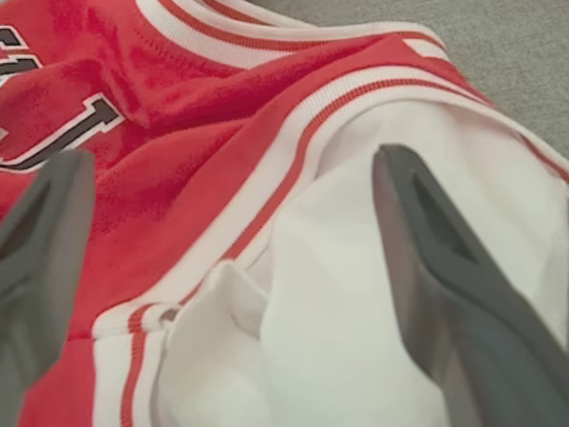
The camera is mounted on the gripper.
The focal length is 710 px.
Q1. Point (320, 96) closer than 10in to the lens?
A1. Yes.

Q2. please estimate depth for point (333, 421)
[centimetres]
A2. About 13cm.

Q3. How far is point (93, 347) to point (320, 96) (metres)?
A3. About 0.09m.

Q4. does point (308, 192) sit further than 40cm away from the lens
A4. No.

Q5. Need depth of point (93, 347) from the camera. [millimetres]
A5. About 175mm.

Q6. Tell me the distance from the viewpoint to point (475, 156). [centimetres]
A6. About 17cm.

